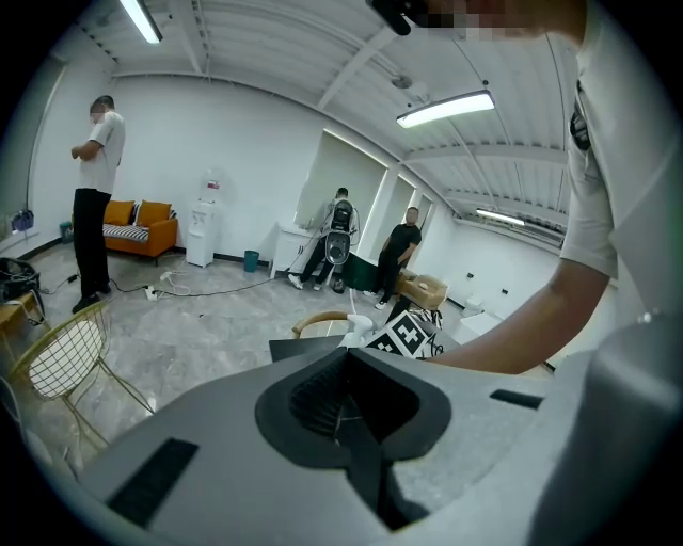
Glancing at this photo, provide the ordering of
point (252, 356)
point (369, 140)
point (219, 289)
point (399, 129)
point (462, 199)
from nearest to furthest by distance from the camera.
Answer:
point (252, 356)
point (219, 289)
point (399, 129)
point (369, 140)
point (462, 199)

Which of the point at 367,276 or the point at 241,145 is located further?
the point at 367,276

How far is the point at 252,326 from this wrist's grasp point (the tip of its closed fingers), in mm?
1499

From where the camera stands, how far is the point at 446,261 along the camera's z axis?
4.576 metres

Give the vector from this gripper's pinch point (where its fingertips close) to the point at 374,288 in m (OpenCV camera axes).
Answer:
(0.544, 0.254, 2.772)

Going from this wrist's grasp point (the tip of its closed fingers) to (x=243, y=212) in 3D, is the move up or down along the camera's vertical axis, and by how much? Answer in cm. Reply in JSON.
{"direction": "up", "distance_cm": 93.3}

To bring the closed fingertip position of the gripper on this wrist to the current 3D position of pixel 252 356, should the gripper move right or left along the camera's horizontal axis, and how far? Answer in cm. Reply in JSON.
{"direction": "left", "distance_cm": 67.8}

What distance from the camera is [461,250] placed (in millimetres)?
4200

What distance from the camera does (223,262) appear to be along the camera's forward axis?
2123mm

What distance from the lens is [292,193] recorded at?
7.689 feet

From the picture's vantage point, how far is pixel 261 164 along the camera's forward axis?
194.7 cm

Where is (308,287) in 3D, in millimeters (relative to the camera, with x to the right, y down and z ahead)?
(-524, 240, 2398)

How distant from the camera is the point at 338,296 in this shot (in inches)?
95.89

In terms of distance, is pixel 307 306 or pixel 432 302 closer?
pixel 307 306

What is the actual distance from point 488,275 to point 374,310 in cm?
365.2

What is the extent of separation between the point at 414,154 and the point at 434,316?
9.321ft

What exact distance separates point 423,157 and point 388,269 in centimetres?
209.3

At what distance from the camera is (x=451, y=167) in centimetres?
241.6

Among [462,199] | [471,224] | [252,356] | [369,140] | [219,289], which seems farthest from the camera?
[471,224]

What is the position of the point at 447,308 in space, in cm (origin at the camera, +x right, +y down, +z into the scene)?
(255.9, 91.7, 351.9)

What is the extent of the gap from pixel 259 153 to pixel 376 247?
9.424 feet

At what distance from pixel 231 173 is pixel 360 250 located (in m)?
2.689

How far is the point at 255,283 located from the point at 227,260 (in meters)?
0.809

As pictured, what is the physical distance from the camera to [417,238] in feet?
6.957

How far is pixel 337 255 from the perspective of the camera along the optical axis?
6.326 feet

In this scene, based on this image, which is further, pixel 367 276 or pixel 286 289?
pixel 367 276

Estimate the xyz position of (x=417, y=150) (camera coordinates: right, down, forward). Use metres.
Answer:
(1.355, -2.213, 2.389)
